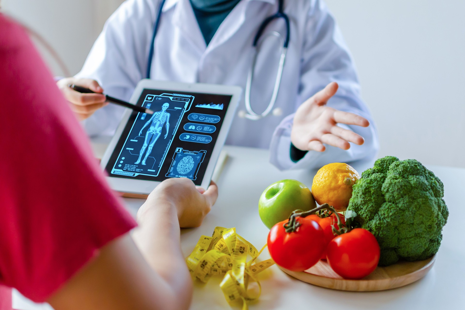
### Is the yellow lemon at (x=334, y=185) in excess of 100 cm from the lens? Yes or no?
no

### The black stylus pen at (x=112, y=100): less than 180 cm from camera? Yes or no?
yes

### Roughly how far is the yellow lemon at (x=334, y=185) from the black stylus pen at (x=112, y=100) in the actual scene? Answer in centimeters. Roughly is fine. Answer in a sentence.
In the real scene, the yellow lemon at (x=334, y=185) and the black stylus pen at (x=112, y=100) are separated by 41 cm, point to point.

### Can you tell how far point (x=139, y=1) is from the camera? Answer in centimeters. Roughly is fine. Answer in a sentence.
Seen from the camera, point (x=139, y=1) lies at a depth of 123 cm.

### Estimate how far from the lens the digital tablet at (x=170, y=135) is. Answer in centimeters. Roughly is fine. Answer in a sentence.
The range from the camera to the digital tablet at (x=170, y=135) is 87 cm.

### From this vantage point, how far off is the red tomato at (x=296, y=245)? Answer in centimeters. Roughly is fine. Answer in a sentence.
From the viewpoint of this photo, the red tomato at (x=296, y=245) is 62 cm away.

